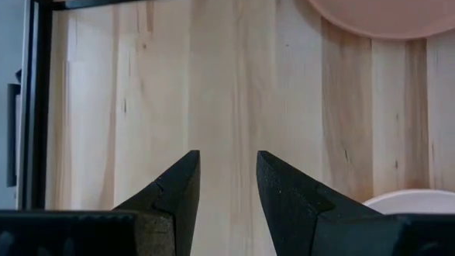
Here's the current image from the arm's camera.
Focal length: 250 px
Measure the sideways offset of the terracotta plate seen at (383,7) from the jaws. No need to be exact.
Right: 15 centimeters
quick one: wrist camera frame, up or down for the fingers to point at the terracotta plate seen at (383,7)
Up
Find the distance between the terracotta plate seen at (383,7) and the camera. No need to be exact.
23 centimeters
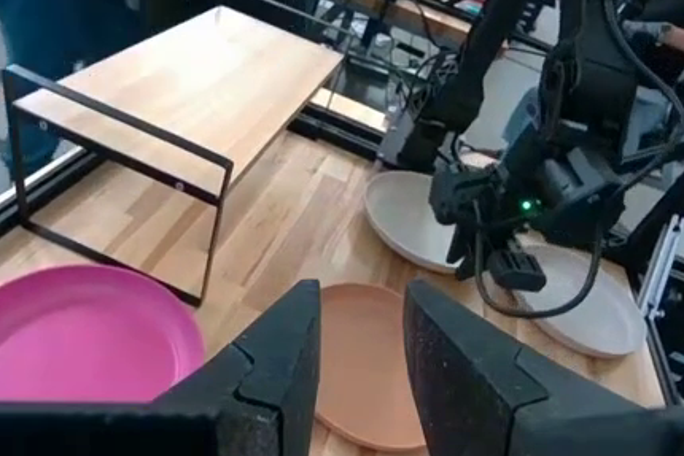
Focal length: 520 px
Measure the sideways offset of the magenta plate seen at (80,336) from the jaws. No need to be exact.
Left: 22 centimeters
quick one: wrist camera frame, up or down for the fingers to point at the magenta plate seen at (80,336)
Down
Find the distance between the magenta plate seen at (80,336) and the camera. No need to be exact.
44 centimeters
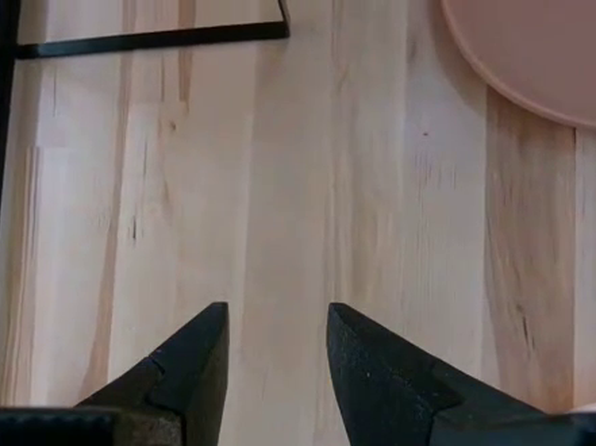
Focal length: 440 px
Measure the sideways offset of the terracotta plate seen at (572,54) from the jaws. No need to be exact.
Right: 17 centimeters
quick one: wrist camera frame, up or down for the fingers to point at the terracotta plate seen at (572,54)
Up
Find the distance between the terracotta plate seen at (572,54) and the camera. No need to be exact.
24 centimeters
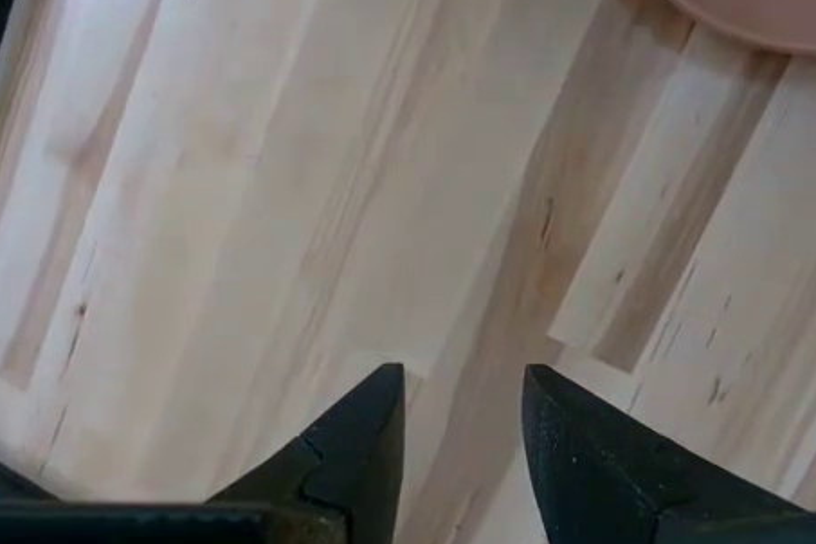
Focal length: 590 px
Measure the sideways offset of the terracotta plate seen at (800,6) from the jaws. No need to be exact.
Right: 16 centimeters
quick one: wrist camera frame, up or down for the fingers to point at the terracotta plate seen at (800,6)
Up
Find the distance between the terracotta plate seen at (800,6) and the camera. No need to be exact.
26 centimeters
